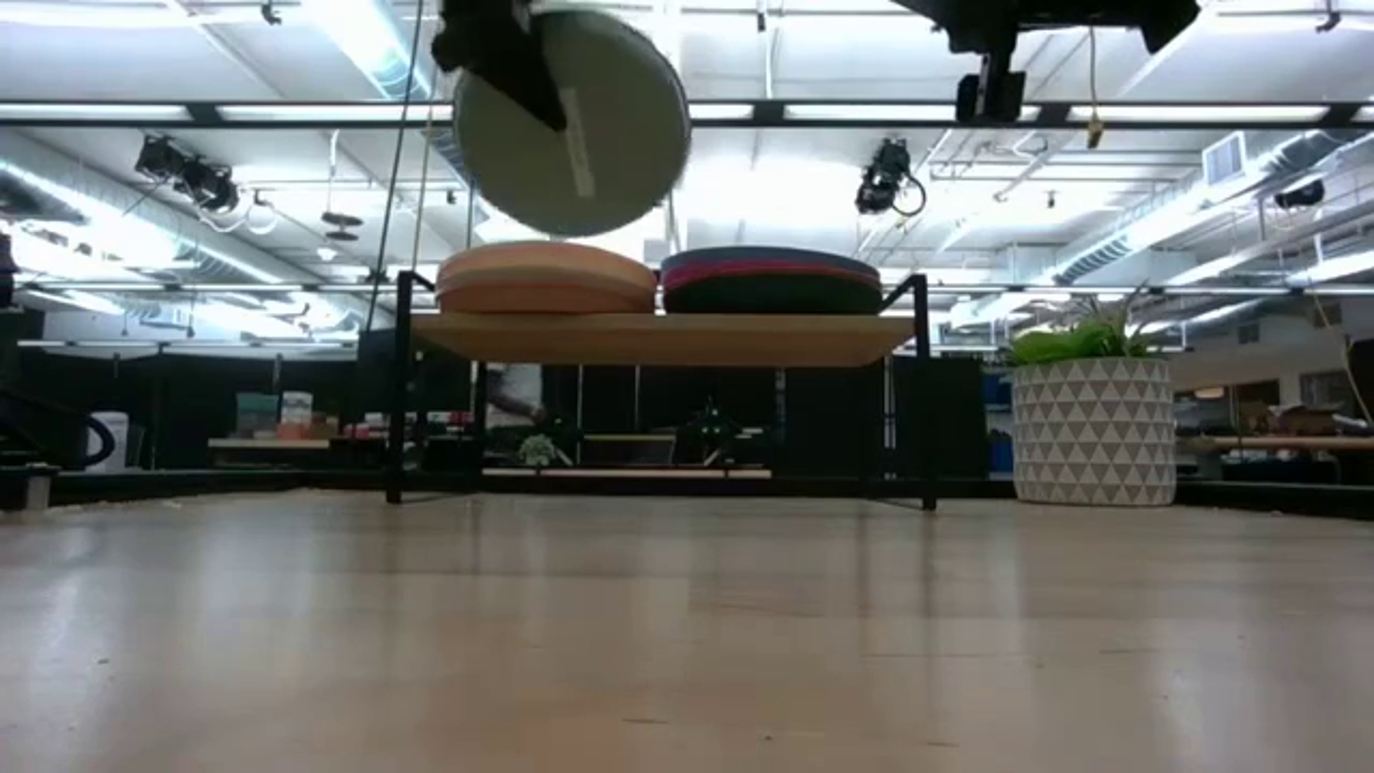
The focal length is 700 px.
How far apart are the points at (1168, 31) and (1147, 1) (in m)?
0.030
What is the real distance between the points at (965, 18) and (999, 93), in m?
0.054
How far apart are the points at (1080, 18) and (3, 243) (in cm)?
69.0
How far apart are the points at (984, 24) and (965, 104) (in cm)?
7.4
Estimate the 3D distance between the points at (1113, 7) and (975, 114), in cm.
10.6
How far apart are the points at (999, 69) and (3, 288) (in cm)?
64.1
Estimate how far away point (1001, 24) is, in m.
0.449
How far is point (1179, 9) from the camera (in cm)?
47.4
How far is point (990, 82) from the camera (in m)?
0.488
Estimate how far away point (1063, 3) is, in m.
0.459
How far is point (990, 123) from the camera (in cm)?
47.9
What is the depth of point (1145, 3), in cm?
47.2
